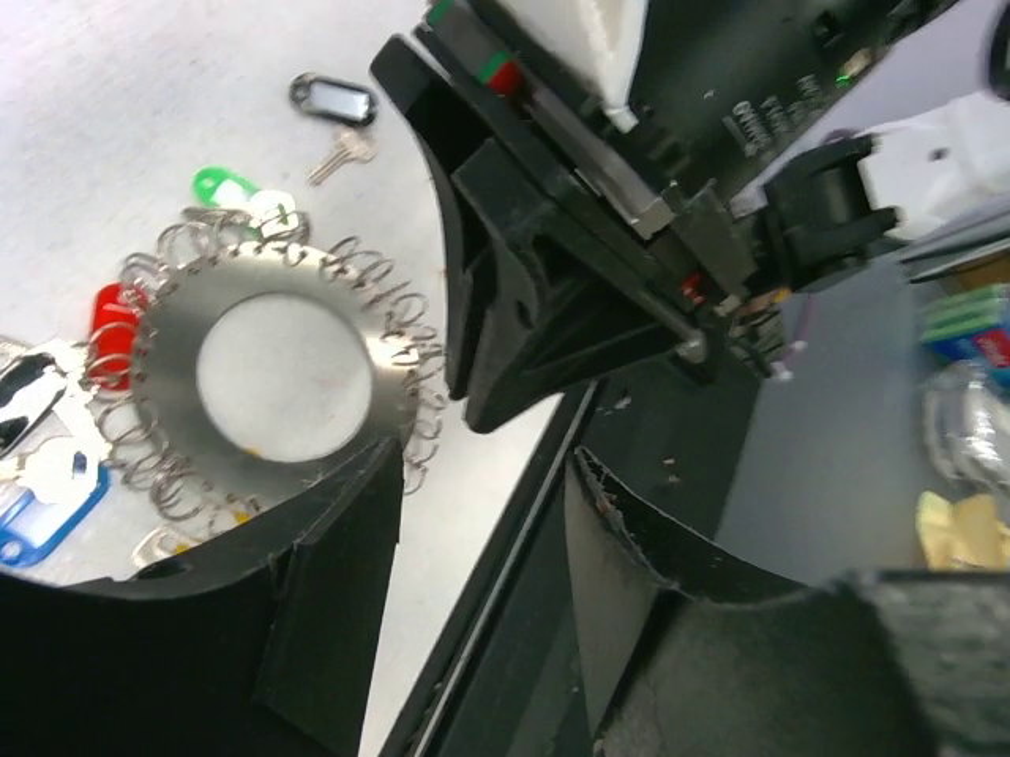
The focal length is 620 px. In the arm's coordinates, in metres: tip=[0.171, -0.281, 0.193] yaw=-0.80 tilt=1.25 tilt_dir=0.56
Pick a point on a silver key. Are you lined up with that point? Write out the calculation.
Silver key: pixel (57, 472)
Going straight down, the gripper lands at: (296, 515)
Offset right in the image ≈ -0.098 m
Offset up in the image ≈ 0.011 m
Image right, in the arm's axes = (cos(yaw), sin(yaw)) = (cos(-0.80), sin(-0.80)) = (0.697, -0.717)
Image up, in the arm's axes = (-sin(yaw), cos(yaw)) = (0.717, 0.697)
Move = offset right × image right + offset up × image up = -0.098 × (0.697, -0.717) + 0.011 × (0.717, 0.697) = (-0.060, 0.078) m
New position = tip + move = (0.171, -0.281) + (-0.060, 0.078) = (0.111, -0.203) m
Length of the move = √((-0.060)² + 0.078²) = 0.098 m
Lined up (within 0.02 m)? 0.098 ≥ 0.02, so no
